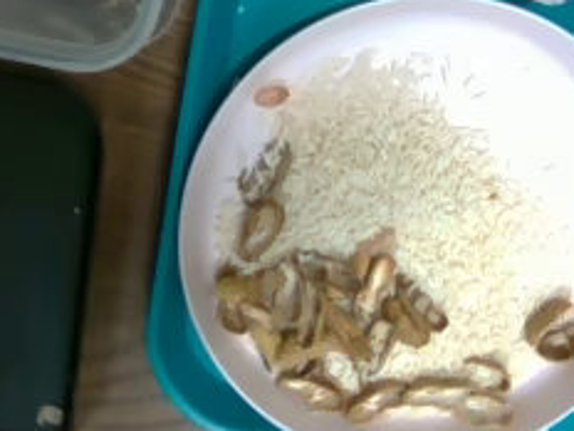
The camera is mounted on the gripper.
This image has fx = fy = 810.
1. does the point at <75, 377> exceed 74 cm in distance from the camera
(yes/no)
No.
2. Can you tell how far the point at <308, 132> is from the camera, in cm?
Around 30.8 cm.
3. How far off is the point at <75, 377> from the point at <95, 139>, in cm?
Around 10.1 cm.
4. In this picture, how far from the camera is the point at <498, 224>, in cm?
Around 32.2 cm.
